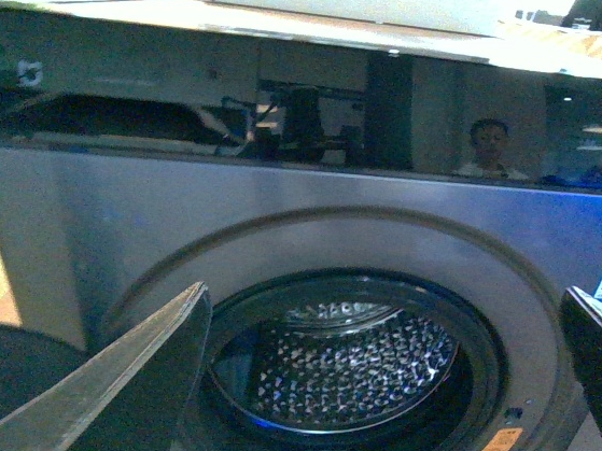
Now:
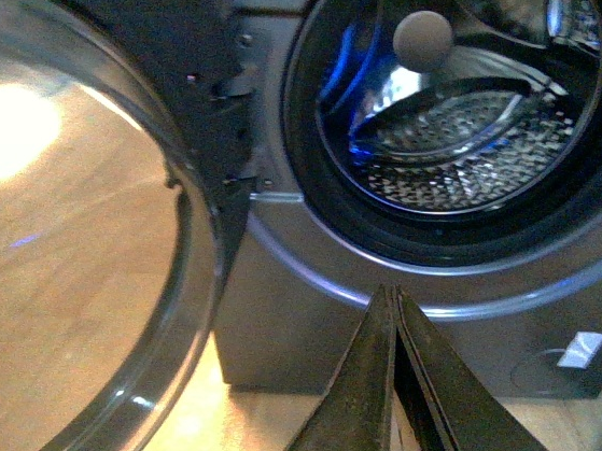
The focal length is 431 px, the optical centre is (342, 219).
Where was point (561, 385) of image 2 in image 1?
out of view
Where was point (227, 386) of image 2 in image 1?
out of view
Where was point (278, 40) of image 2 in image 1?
hidden
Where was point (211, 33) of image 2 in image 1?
hidden
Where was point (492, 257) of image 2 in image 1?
out of view
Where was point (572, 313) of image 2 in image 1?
out of view
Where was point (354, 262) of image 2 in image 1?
out of view
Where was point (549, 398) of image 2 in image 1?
out of view
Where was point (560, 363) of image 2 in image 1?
out of view
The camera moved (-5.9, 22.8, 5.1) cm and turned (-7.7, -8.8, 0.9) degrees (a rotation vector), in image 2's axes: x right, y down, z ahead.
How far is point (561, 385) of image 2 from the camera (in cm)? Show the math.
Same point in image 1: out of view, so can't triangulate
Estimated depth ≈ 64.8 cm
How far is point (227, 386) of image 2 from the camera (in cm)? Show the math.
Same point in image 1: out of view, so can't triangulate
Estimated depth ≈ 69.3 cm
